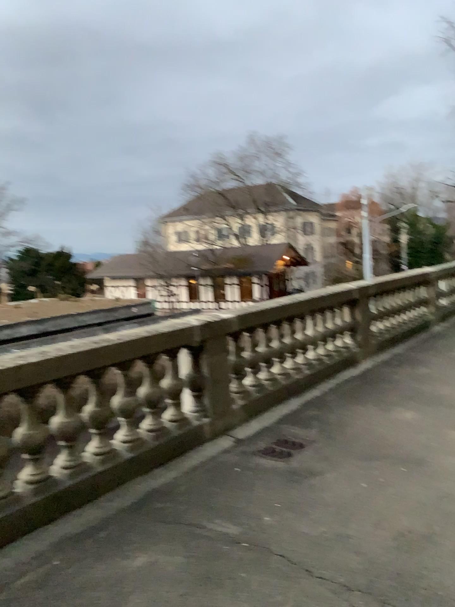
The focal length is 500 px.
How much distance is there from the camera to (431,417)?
459 centimetres

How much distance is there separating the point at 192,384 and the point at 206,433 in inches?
18.7

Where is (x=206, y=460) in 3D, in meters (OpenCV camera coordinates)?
(-0.17, 1.33, 4.08)

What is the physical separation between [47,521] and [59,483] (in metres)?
0.23

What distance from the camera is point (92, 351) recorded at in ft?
11.2

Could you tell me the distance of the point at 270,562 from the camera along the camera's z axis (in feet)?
8.50

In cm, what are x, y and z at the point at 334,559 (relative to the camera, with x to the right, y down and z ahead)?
(55, 134, 256)

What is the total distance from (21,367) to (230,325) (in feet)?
6.56

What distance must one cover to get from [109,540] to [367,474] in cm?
179

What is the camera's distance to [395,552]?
2562mm

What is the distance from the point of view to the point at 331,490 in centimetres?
332

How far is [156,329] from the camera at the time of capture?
3.93 meters

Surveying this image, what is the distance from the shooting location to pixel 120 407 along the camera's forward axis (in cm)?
369

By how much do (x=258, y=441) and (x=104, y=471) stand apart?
58.2 inches

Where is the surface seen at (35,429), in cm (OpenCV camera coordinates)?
(-120, 83, 316)

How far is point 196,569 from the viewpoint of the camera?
8.52 ft

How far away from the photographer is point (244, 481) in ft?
11.9
